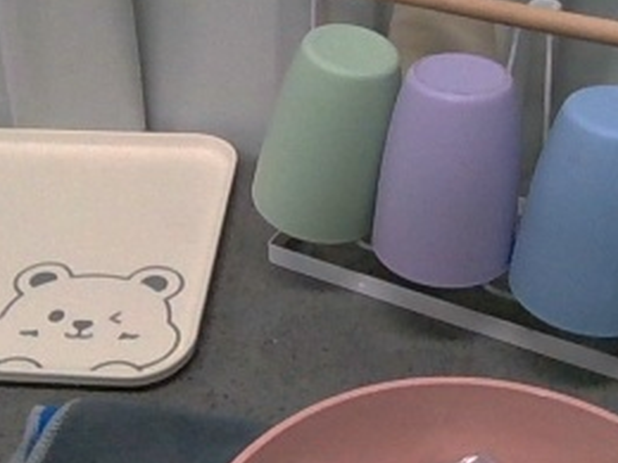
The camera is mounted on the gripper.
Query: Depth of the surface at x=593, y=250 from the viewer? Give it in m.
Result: 0.451
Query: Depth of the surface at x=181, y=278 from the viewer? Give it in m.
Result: 0.594
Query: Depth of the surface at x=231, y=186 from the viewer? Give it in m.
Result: 0.692
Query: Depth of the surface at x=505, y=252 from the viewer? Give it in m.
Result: 0.505
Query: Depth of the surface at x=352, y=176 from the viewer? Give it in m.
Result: 0.516
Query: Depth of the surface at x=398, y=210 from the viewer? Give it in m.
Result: 0.500
